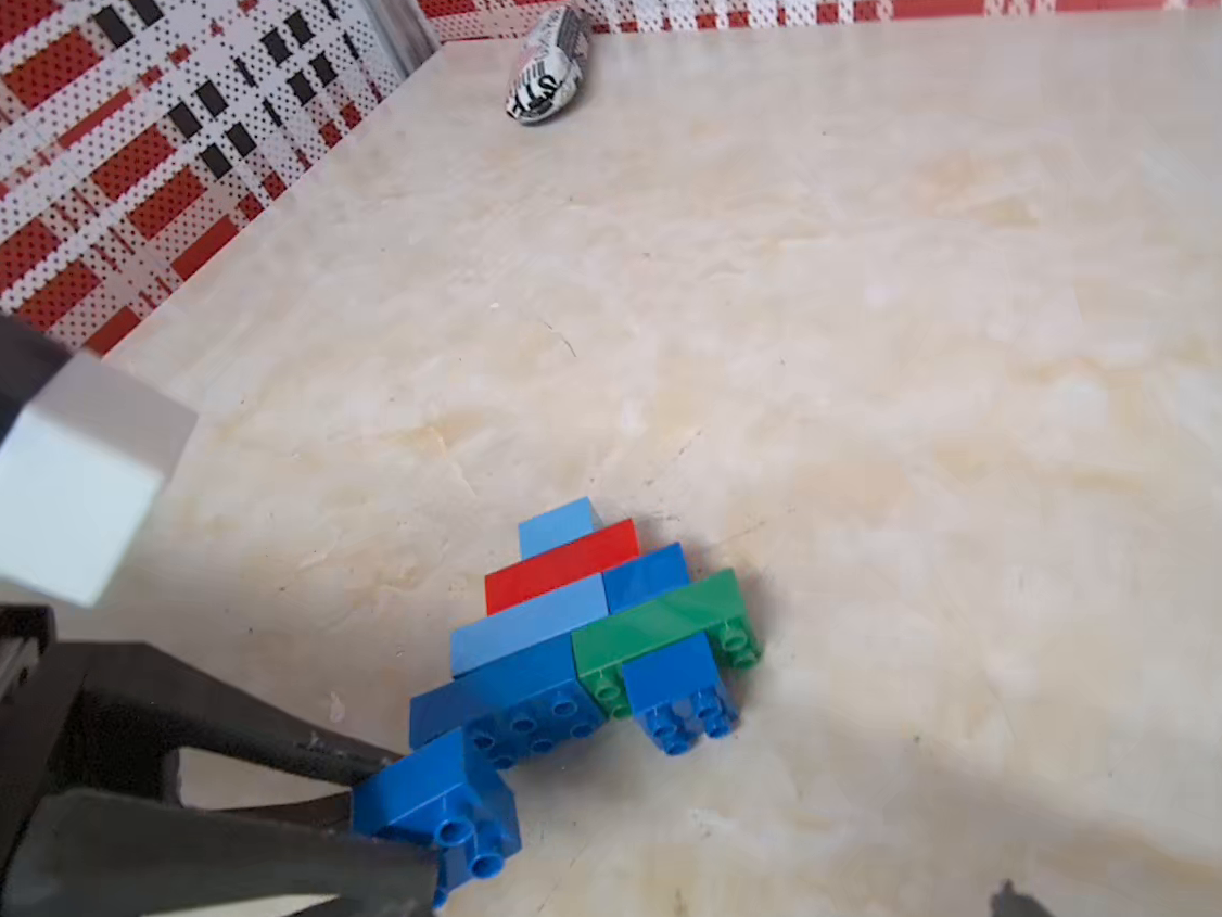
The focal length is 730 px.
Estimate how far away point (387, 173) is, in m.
0.617
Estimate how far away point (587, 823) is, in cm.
26.2
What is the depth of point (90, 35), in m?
0.548
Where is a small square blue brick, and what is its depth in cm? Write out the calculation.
Position in the image: (557, 526)
Edge pixels: (519, 543), (593, 512)
Apparent size = sqrt((593 - 519)^2 + (543 - 512)^2) = 80 px
Actual size: about 3.3 cm
Depth = focal length * actual size / apparent size = 730 * 3.3 / 80 = 30.1 cm
